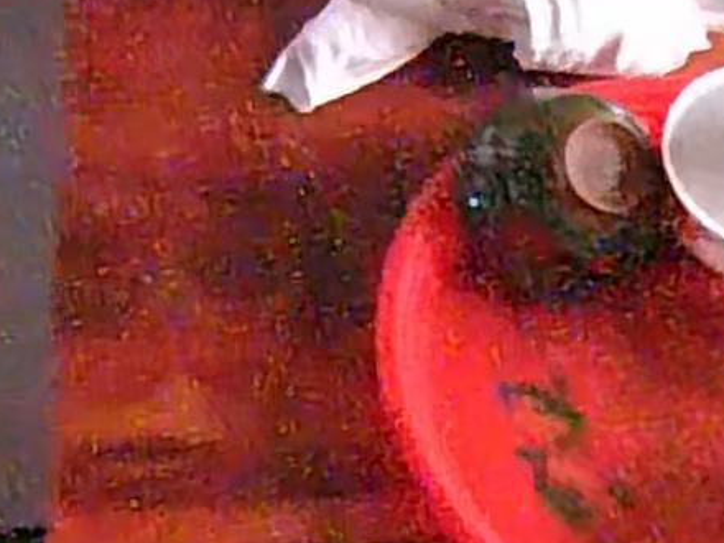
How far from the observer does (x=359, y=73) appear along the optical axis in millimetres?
560

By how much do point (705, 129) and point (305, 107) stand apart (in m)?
0.178

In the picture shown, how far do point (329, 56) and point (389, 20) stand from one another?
0.032 metres

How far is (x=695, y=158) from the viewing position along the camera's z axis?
1.530 ft

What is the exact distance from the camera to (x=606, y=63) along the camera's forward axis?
0.553m

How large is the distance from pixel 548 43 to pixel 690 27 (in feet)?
0.273

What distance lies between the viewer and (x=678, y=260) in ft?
1.626

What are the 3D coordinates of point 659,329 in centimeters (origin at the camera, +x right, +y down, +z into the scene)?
(11.9, 2.3, 49.1)

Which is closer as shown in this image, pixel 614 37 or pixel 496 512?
pixel 496 512

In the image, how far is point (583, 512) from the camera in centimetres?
46.9

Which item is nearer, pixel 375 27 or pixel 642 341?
pixel 642 341

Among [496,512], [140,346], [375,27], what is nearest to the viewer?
[496,512]

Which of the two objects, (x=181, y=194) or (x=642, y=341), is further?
(x=181, y=194)

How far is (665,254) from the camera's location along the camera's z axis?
0.494 m

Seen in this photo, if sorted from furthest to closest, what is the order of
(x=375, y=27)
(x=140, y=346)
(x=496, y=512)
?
(x=375, y=27) > (x=140, y=346) > (x=496, y=512)

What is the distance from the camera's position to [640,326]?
491 millimetres

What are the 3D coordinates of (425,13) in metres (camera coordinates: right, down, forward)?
(0.029, -0.117, 0.559)

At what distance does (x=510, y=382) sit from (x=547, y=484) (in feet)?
0.137

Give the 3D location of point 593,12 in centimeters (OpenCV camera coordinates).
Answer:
(10.4, -11.6, 55.2)

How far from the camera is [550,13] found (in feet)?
1.741

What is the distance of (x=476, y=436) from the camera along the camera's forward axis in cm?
47.3

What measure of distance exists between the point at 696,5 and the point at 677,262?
0.147m

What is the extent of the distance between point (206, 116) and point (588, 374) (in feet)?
0.710
